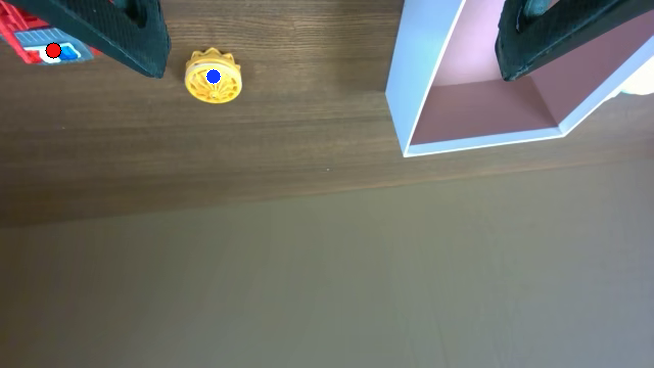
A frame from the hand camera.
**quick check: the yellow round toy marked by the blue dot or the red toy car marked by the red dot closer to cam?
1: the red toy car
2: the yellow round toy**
1: the red toy car

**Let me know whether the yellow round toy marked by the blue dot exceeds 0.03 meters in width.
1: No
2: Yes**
2: Yes

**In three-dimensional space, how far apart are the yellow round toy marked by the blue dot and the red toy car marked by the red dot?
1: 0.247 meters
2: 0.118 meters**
2: 0.118 meters

